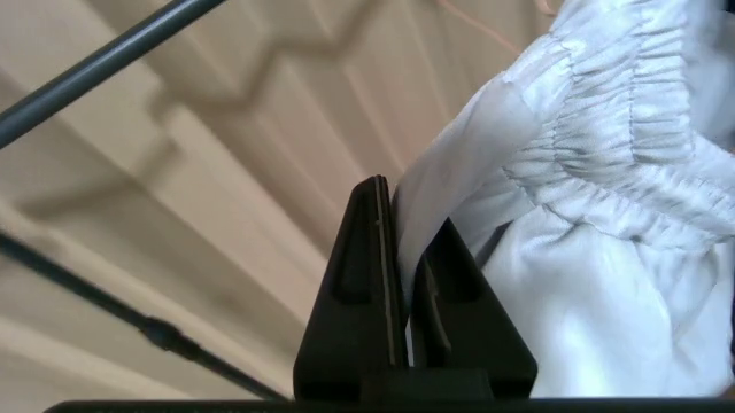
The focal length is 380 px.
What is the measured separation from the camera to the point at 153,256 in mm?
530

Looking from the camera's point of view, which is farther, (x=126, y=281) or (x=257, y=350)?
(x=257, y=350)

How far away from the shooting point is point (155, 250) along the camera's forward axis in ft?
1.738

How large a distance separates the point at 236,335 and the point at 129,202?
1.028ft

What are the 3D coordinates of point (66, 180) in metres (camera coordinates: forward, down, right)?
(0.436, -0.026, -0.352)

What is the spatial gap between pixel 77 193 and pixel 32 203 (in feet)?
0.140

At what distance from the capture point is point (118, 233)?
493 mm

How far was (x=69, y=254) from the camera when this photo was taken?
0.454m

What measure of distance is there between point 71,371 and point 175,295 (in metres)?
0.166

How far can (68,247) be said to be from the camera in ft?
1.482

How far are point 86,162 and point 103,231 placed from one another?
0.095m

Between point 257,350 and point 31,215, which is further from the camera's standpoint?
point 257,350

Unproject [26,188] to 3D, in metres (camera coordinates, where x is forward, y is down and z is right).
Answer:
(0.413, -0.016, -0.377)

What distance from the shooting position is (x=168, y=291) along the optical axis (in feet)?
1.833

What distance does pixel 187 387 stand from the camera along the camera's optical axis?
2.110ft

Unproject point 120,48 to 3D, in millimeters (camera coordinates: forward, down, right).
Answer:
(326, -136, -215)

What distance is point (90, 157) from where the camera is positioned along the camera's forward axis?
17.06 inches

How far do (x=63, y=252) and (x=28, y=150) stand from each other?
0.126 metres

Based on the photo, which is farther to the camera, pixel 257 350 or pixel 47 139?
pixel 257 350

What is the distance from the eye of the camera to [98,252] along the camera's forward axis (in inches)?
18.84

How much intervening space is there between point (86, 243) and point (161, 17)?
0.309 meters
